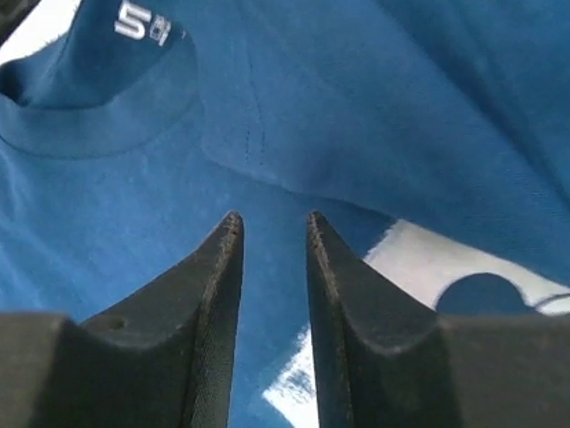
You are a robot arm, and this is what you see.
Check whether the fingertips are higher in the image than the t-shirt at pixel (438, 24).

No.

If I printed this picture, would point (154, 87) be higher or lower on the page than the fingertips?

Higher.

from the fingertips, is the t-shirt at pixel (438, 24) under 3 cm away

No.

